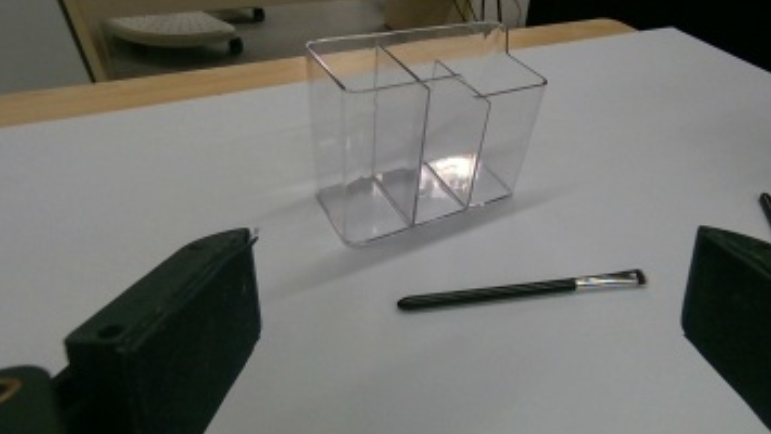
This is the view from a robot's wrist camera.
From the image, the width of the holder at pixel <426, 96> is estimated at 13.0 cm.
Measured from the camera, the holder at pixel <426, 96> is 23.2 cm away.
